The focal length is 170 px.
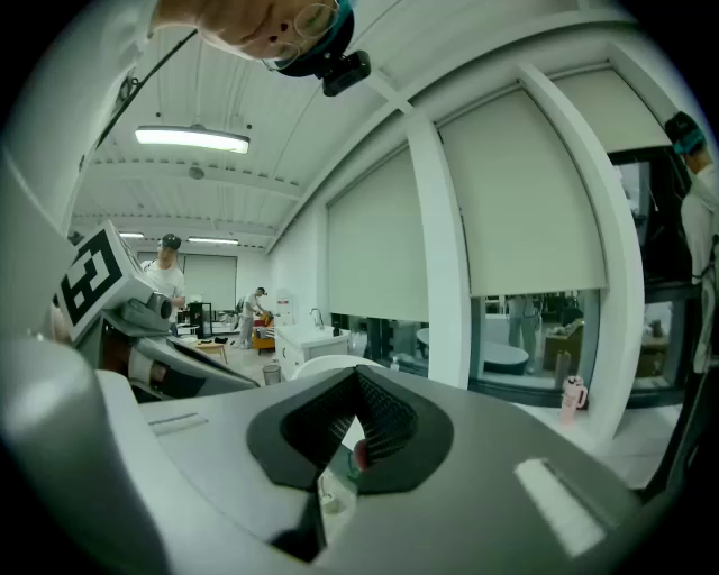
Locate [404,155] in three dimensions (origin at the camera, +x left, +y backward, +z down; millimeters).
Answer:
(-416, -1327, -1207)

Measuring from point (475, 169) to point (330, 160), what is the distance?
150.1 cm

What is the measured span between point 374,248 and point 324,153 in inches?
52.97

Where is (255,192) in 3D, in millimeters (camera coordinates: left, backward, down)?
(1670, -2268, -1483)

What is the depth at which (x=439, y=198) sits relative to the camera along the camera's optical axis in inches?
37.82

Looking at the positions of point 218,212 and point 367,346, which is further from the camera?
point 218,212

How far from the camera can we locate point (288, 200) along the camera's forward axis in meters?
2.60

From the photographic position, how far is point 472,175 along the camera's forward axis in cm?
91.5

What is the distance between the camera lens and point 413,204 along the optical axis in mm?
1277

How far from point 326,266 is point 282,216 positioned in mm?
1773

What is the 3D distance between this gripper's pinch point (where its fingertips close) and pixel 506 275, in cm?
108.7

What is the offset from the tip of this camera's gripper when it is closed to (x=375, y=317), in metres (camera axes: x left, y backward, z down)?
(-0.154, -1.476, 0.250)

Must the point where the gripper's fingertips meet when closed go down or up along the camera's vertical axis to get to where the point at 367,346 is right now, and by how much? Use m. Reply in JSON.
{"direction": "down", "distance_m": 0.602}

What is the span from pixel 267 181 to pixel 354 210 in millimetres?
1360

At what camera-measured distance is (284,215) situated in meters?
3.08

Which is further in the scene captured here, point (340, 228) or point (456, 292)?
point (340, 228)

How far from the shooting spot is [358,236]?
5.911 ft

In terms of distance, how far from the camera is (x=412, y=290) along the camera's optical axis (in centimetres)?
128.4

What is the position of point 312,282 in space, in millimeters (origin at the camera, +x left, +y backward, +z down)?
(644, -2262, -38)

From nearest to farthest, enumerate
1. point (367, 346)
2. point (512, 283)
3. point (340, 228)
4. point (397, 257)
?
point (512, 283)
point (397, 257)
point (367, 346)
point (340, 228)

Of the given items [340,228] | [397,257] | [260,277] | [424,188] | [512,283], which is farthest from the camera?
[260,277]

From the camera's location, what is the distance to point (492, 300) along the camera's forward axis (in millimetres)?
1047

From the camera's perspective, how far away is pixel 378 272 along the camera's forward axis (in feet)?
5.17

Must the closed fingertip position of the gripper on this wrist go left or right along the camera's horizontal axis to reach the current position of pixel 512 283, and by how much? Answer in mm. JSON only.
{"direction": "right", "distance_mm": 859}

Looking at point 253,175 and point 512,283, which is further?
point 253,175

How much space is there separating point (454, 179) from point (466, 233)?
430mm

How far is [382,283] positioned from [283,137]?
74.31 inches
